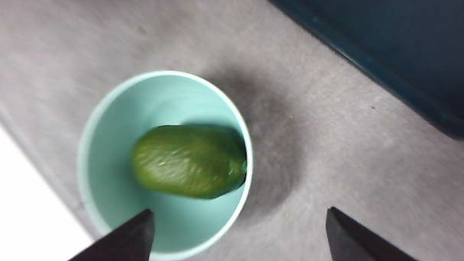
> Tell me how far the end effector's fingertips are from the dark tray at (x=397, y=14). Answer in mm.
193 mm
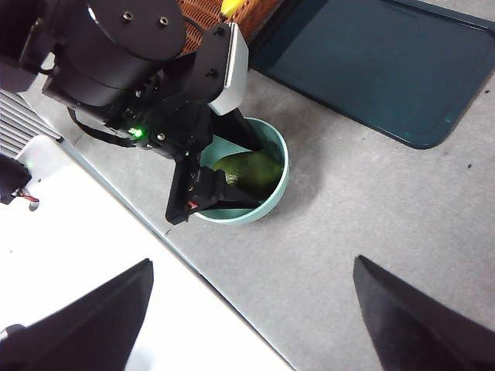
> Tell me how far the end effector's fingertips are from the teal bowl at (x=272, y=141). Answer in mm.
245 mm
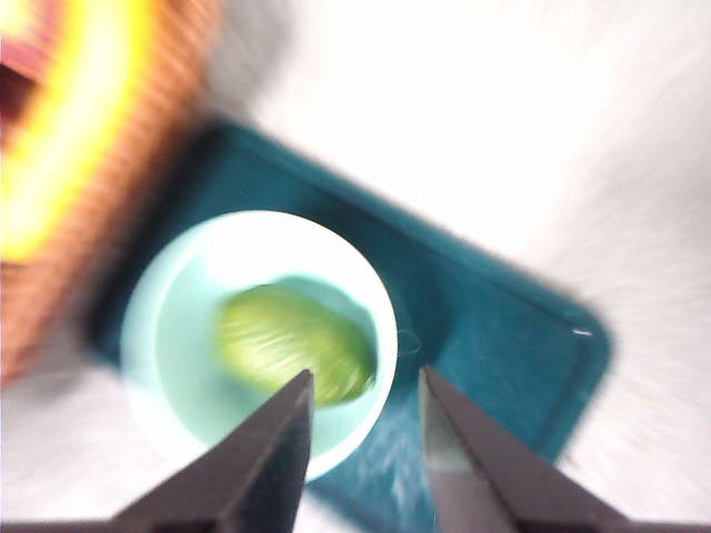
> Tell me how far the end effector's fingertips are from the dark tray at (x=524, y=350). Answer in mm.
154 mm
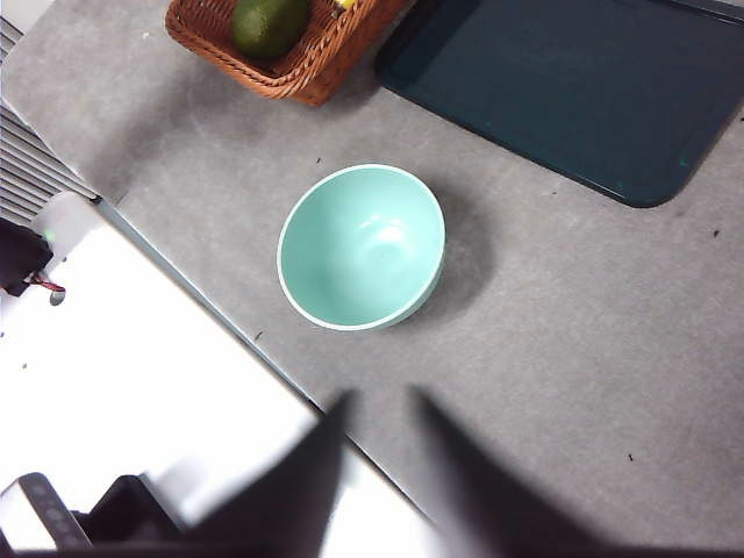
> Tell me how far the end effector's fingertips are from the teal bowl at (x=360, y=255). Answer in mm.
283 mm
